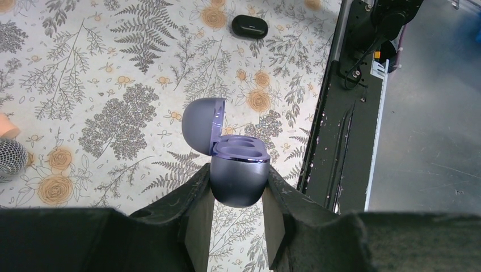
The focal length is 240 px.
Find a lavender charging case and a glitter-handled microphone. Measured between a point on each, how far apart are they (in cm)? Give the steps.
Lavender charging case: at (241, 158), depth: about 10.6 cm
Glitter-handled microphone: at (14, 155), depth: about 28.6 cm
Gap across the image: about 26.9 cm
Depth gap = 28.6 - 10.6 = 18.0 cm
Distance = sqrt(gap across the image^2 + depth gap^2) = sqrt(26.9^2 + 18.0^2) = 32.4 cm
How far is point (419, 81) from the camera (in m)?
0.54
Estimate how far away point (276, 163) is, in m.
0.41
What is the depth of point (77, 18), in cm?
37.4
